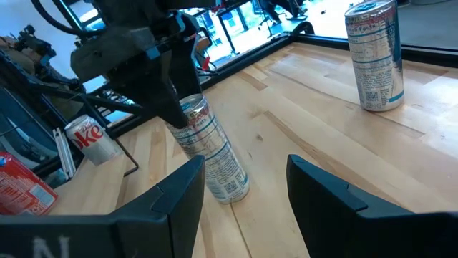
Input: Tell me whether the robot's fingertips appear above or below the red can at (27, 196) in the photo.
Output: above
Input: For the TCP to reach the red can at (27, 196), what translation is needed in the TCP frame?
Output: 32.9 cm left, 17.1 cm down, 20.6 cm forward
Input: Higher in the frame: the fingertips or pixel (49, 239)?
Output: the fingertips
